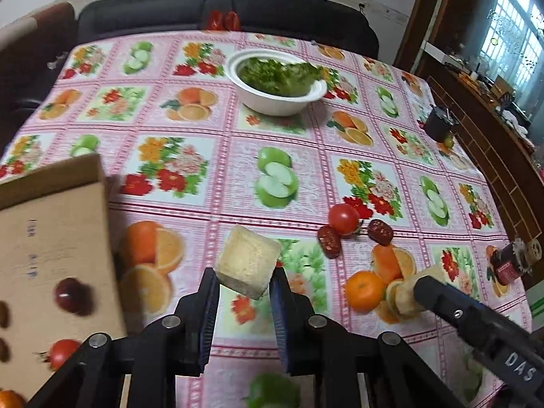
In the image, the orange fruit at pixel (365, 287) is, relative to the pale yellow cut fruit chunk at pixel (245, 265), on the right.
Distance to the camera of the orange fruit at pixel (365, 287), compared with the pale yellow cut fruit chunk: farther.
To reach the pale yellow cut fruit chunk, the cardboard tray at pixel (36, 229) would have to move horizontally in the image, toward the right.
toward the tomato at pixel (343, 217), the camera-relative depth direction for the pale yellow cut fruit chunk: farther
the pale yellow cut fruit chunk is the destination; in depth from the camera, the cardboard tray at pixel (36, 229) goes closer
Toward the orange fruit at pixel (365, 287), the tomato at pixel (343, 217) must move in the image in this vertical direction: down.
